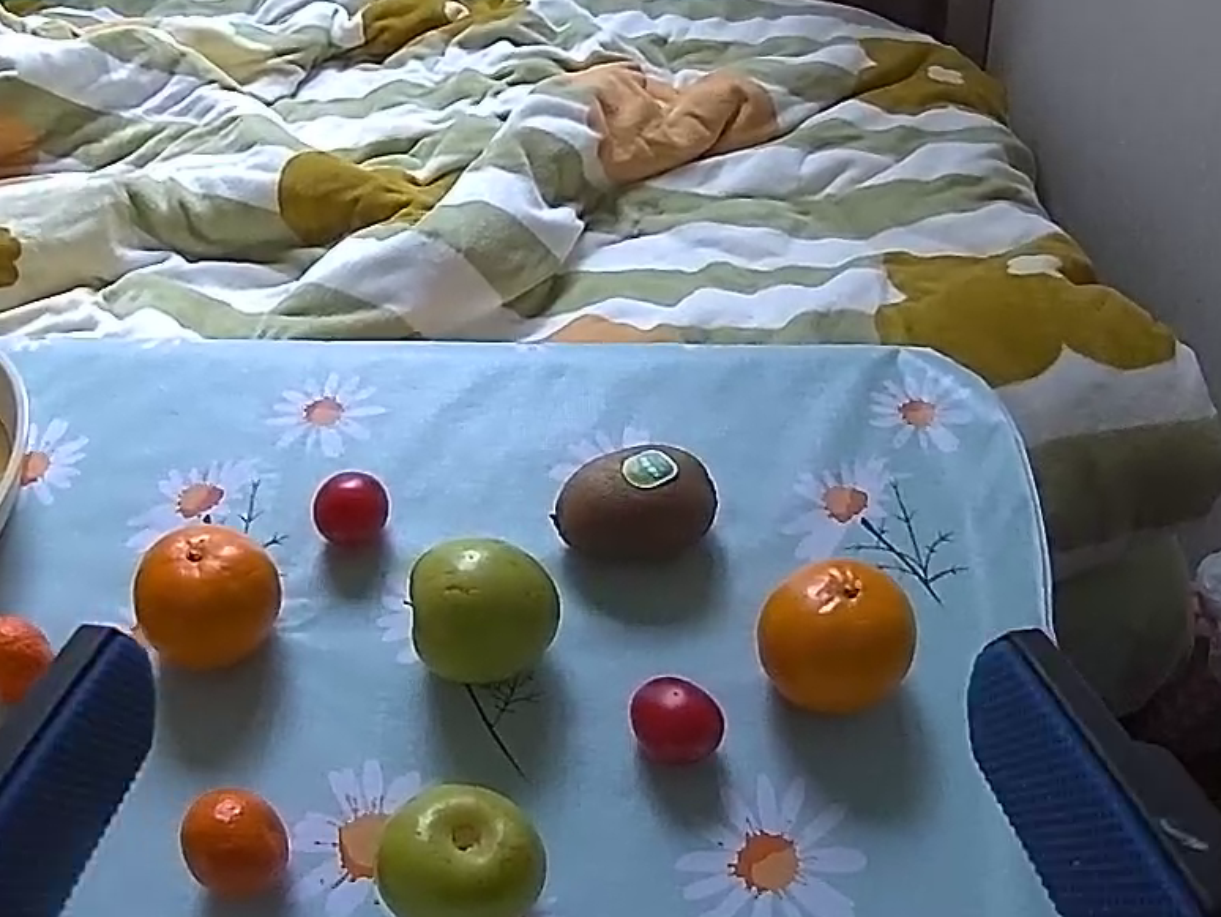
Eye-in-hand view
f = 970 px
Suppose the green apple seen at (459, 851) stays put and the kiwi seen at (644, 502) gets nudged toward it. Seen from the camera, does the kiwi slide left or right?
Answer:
Left
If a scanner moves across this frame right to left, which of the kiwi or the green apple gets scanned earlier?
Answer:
The kiwi
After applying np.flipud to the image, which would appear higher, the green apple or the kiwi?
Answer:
The green apple
